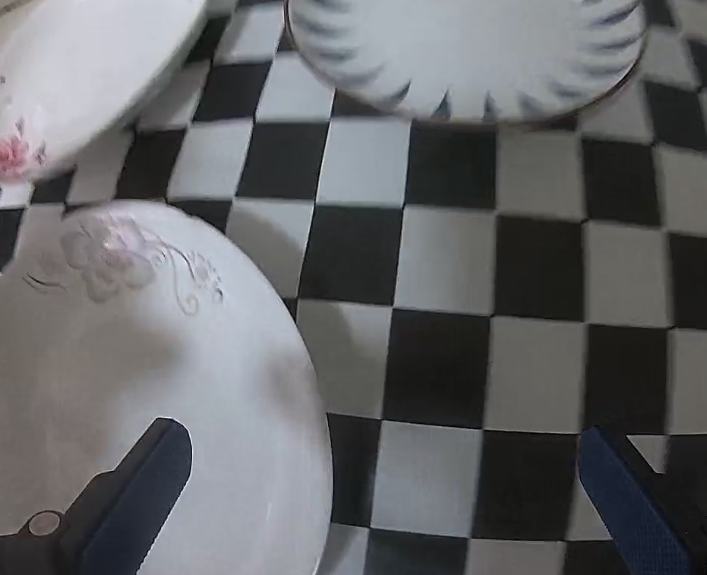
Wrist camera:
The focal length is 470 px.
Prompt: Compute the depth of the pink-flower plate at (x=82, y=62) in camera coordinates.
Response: Roughly 0.239 meters

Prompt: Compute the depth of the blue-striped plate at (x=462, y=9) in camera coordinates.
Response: Roughly 0.192 meters

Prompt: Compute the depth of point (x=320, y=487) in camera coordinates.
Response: Roughly 0.134 meters

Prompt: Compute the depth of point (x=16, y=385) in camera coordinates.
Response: Roughly 0.182 meters

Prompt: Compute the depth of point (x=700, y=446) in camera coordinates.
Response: Roughly 0.130 meters

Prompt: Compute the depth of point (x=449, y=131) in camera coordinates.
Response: Roughly 0.177 meters

